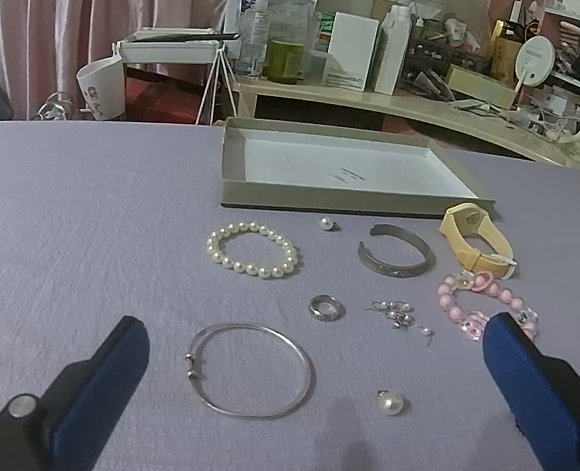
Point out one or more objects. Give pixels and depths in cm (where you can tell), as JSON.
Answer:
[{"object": "pearl bracelet", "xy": [253, 250]}, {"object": "silver cuff", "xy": [396, 251], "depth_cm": 34.4}, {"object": "thin silver bangle", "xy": [252, 374]}, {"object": "single pearl", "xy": [391, 401], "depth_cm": 20.5}, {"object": "shallow grey box lid", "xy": [255, 191], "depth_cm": 36.2}, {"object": "silver ring", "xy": [325, 307]}]

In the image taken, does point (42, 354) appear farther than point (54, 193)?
No

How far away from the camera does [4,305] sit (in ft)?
0.730

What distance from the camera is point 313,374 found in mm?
225

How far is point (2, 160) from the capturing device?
0.388 meters

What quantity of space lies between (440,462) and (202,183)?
0.329 metres

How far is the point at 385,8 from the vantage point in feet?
3.640

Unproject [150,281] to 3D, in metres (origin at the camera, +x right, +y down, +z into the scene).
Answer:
(-0.098, 0.033, 0.272)

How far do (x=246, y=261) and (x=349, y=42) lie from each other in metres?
0.768

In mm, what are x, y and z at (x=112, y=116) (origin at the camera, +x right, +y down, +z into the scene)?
(-350, -224, 705)

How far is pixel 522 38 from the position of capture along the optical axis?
1.042 metres

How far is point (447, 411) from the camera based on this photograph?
8.20 inches

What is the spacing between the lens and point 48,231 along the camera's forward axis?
29.7cm

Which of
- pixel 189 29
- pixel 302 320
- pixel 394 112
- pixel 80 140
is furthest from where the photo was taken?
pixel 189 29

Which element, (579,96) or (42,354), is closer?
(42,354)

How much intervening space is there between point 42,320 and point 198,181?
0.733 feet

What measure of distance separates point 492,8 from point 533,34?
262 mm

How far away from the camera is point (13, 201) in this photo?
32.3 centimetres
